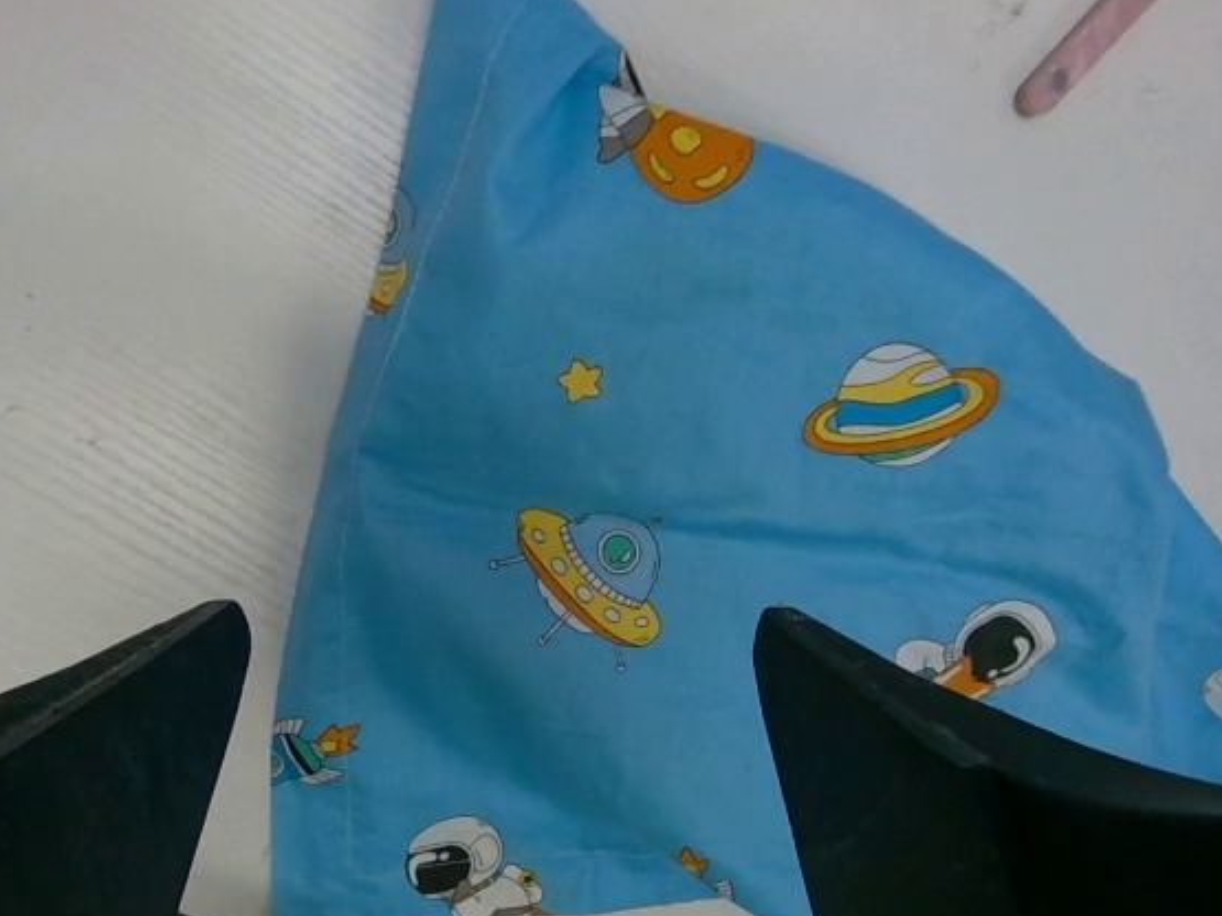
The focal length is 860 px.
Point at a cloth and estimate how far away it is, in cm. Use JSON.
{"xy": [677, 386], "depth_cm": 26.1}
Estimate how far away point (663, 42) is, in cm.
25.9
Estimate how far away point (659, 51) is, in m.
0.259
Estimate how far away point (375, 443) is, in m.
0.270
